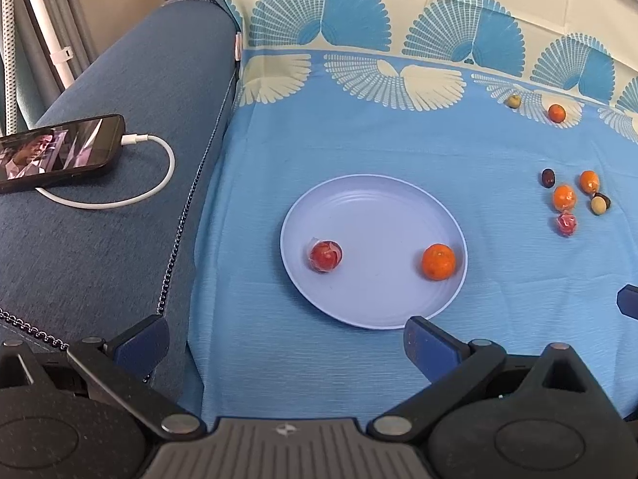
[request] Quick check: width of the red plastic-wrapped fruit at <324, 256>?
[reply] Something like 3.4cm.
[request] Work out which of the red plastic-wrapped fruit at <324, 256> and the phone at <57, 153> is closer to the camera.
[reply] Looks like the phone.
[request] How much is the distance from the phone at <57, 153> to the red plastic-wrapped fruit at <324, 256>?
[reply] About 26.8cm, straight-line.
